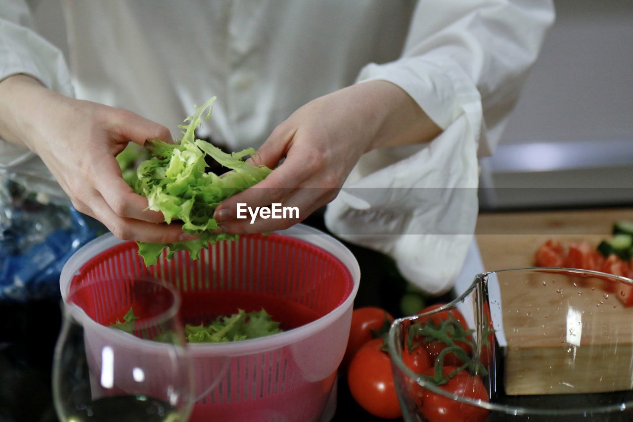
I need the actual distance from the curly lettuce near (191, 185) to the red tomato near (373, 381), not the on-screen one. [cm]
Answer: My estimate is 22.4cm.
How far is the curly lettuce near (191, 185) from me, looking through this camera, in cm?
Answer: The curly lettuce near (191, 185) sits about 70.4cm away.
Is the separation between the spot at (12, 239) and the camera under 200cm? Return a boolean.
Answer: true
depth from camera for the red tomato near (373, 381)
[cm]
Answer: Roughly 76.9cm from the viewpoint.
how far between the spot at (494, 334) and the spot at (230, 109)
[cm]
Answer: ~48.0cm
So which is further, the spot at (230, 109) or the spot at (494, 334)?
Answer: Looks like the spot at (230, 109).
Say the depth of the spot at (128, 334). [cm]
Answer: Approximately 63.7cm.
